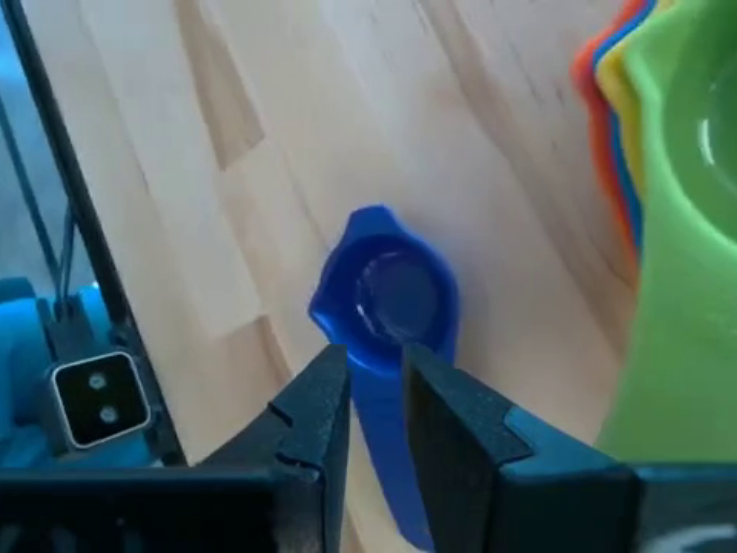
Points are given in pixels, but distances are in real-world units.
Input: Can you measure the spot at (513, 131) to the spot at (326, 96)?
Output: 7.8 centimeters
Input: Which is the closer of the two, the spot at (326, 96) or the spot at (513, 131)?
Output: the spot at (513, 131)
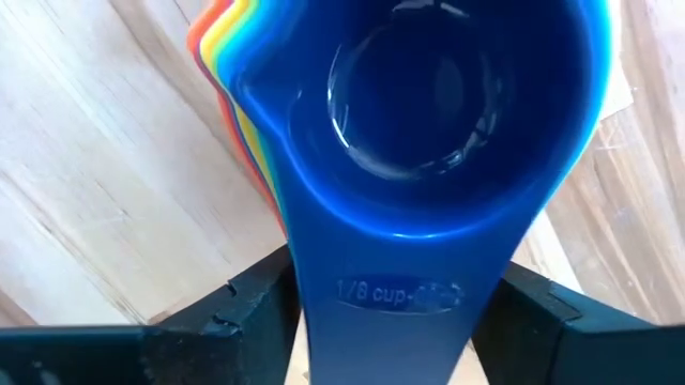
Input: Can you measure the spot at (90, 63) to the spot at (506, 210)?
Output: 14.6 centimeters
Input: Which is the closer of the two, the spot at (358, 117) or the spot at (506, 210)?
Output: the spot at (506, 210)
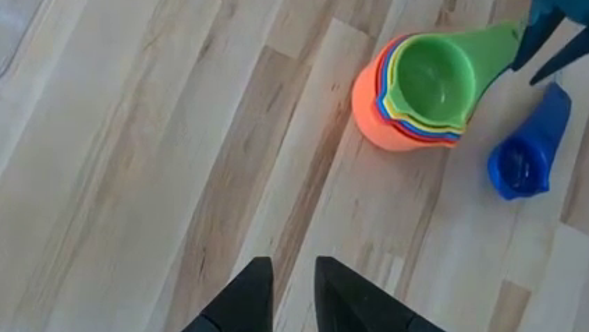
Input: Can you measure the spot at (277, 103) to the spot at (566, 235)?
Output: 29.2 centimeters
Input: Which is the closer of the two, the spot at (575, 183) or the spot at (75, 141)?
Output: the spot at (75, 141)
